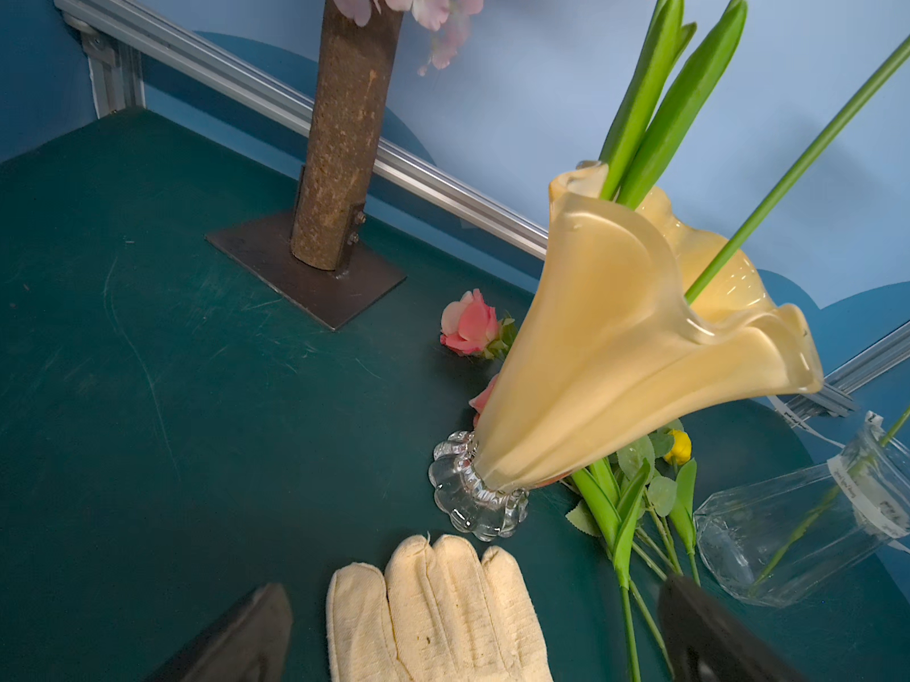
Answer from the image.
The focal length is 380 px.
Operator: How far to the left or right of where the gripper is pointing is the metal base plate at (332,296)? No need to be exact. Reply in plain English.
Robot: 13 centimeters left, approximately.
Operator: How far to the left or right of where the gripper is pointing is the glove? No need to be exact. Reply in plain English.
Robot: 2 centimeters left, approximately.
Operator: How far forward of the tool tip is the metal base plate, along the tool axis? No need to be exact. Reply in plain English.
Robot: Looks like 28 centimeters.
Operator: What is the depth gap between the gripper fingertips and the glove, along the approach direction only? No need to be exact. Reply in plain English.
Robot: About 7 centimeters along the axis.
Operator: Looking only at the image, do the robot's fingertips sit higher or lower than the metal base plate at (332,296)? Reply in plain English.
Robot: The robot's fingertips are lower in the image.
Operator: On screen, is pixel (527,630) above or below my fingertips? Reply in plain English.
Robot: Pixel (527,630) appears below the fingertips in the image.
